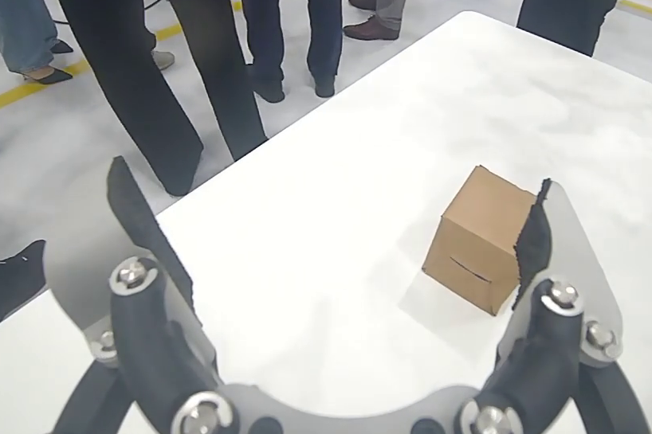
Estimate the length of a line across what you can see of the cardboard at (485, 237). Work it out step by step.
Real size ≈ 11.0 cm
Edge pixels: (456, 292), (514, 185)
Apparent size = √((514 - 456)² + (292 - 185)²) = 122 px
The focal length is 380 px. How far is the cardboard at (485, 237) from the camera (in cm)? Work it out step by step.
Distance from the camera = focal length × real size / apparent size = 380 × 11.0 / 122 = 34.3 cm
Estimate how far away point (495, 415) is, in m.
0.06
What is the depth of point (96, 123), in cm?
139.0
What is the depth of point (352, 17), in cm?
213.1
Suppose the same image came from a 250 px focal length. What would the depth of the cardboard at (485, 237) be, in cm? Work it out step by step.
Distance from the camera = focal length × real size / apparent size = 250 × 11.0 / 122 = 22.5 cm
